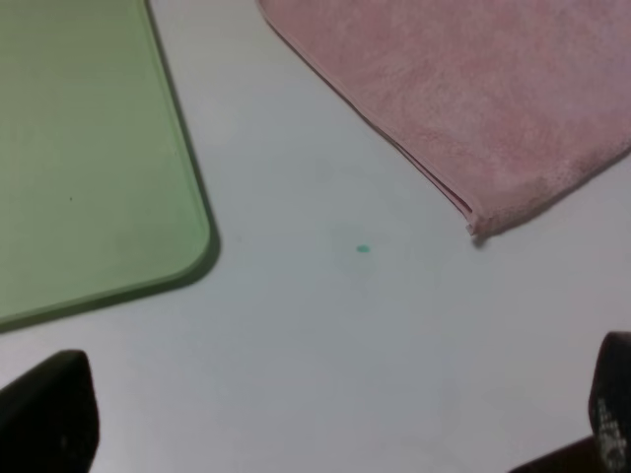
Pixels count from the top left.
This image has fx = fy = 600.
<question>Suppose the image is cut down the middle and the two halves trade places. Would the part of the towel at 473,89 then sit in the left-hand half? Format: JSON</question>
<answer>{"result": "yes"}</answer>
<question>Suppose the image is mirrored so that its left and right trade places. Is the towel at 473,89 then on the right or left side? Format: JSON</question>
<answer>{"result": "left"}</answer>
